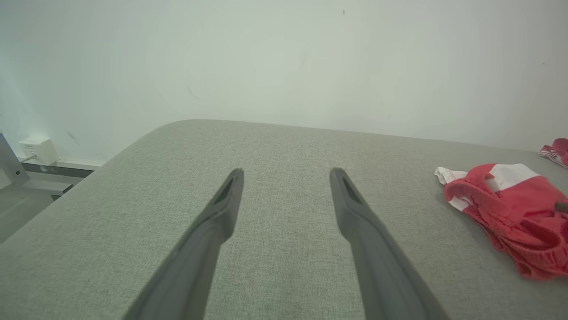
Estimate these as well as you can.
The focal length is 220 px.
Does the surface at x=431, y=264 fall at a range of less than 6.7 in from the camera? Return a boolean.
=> false
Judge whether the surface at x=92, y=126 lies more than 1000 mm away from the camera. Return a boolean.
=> false
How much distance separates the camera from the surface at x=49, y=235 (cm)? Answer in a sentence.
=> Along the camera's viewing axis, the surface at x=49, y=235 is 22.1 cm out.
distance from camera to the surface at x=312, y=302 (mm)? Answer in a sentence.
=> The distance between the lens and the surface at x=312, y=302 is 185 mm.
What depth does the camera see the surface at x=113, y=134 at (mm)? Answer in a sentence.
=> Measured from the camera, the surface at x=113, y=134 is 713 mm away.
